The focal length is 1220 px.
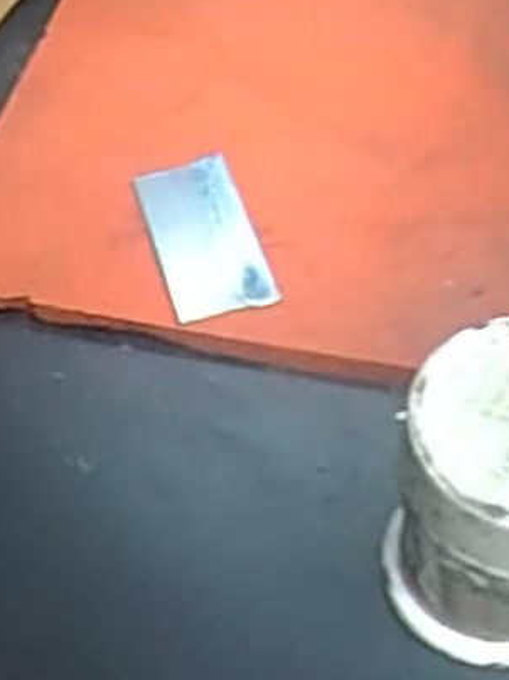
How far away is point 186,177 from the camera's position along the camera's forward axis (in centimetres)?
23.6

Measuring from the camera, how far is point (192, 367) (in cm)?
21.8

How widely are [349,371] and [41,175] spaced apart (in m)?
0.074

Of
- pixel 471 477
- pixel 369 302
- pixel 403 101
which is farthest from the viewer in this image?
pixel 403 101

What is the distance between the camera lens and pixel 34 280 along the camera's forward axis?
0.739 feet

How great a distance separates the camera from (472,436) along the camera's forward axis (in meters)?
0.157

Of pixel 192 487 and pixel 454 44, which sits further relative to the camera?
pixel 454 44

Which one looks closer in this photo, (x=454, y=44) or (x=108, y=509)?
(x=108, y=509)

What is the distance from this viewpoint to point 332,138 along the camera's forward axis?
0.244 m

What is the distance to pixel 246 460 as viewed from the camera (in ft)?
0.678

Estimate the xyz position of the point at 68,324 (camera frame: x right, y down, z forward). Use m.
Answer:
(-0.034, -0.003, 0.222)

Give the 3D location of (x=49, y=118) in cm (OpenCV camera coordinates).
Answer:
(-4.1, -4.4, 25.3)

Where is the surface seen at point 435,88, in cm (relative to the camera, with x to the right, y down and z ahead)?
(3.5, -4.8, 25.0)

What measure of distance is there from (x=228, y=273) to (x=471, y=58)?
0.072m

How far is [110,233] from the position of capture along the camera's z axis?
0.231 m

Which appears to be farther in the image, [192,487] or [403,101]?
[403,101]

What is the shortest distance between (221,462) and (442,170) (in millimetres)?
73

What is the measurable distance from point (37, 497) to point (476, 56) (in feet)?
0.410

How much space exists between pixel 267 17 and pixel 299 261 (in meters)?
0.063

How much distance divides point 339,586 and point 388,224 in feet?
0.237

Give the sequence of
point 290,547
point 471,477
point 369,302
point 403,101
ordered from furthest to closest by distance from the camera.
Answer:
point 403,101 > point 369,302 > point 290,547 > point 471,477

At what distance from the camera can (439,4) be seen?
0.865 ft

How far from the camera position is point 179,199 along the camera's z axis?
9.21 inches
